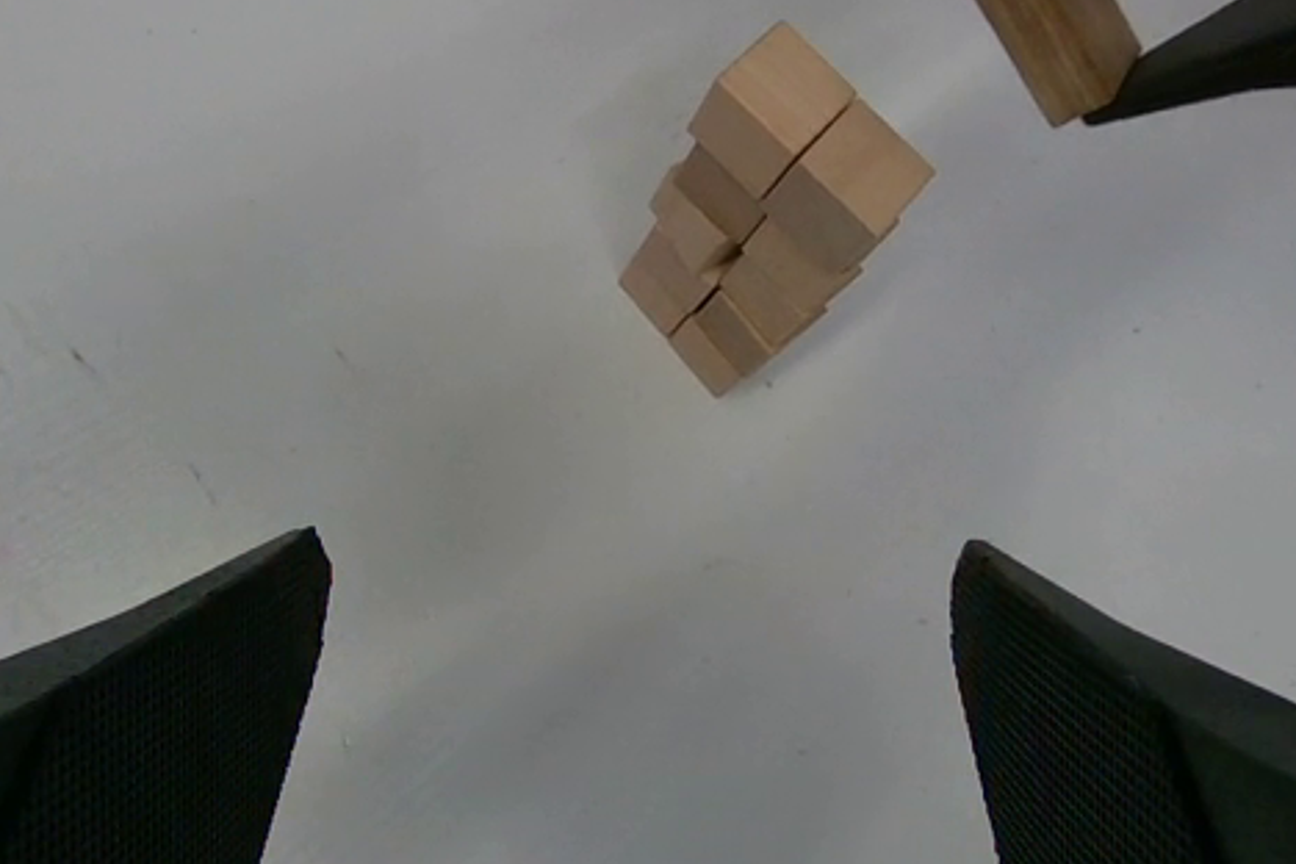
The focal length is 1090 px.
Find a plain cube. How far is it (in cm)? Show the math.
Location: (779, 95)
Opposite edges: (719, 159), (821, 57)
Size in pixels = √((821 − 719)² + (159 − 57)²) = 144 px
Physical size ≈ 3.9 cm
Distance from the camera = focal length × physical size / size in pixels = 1090 × 3.9 / 144 = 29.5 cm
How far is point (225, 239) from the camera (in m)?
0.391
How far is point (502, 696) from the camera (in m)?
0.380
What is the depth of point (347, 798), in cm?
35.8
